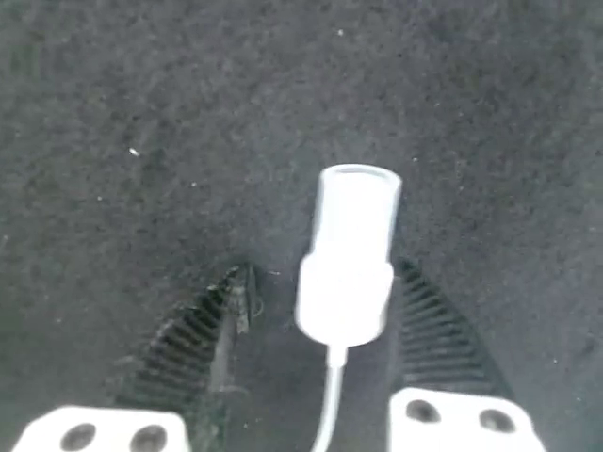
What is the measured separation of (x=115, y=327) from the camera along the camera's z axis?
11.4 cm

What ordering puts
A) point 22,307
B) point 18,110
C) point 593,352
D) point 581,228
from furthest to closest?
point 593,352
point 581,228
point 22,307
point 18,110

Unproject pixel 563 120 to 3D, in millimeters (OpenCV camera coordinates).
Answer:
(72, -27, 115)

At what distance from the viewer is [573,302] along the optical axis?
0.490 ft

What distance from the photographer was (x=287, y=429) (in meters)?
0.148

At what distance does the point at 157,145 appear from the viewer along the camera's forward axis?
0.095 metres

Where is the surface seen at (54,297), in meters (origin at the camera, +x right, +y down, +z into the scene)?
(-0.060, 0.019, 0.107)

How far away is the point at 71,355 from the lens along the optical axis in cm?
11.5

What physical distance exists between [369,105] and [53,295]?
0.090m

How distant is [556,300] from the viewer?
14.7 cm

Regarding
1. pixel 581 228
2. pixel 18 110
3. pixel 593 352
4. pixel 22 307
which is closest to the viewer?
pixel 18 110

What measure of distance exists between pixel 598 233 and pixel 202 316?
12.5 centimetres

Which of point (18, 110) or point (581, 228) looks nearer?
point (18, 110)

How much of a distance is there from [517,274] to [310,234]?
7.2cm

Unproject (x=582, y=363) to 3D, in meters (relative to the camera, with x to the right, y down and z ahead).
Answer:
(0.113, 0.056, 0.168)

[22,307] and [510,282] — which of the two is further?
[510,282]

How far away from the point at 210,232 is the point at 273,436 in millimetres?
84

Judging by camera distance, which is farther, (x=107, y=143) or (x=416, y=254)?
(x=416, y=254)

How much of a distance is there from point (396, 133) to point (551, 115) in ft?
0.144

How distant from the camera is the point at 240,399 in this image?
0.449ft

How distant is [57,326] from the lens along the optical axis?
0.362 ft

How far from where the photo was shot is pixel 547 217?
129 millimetres
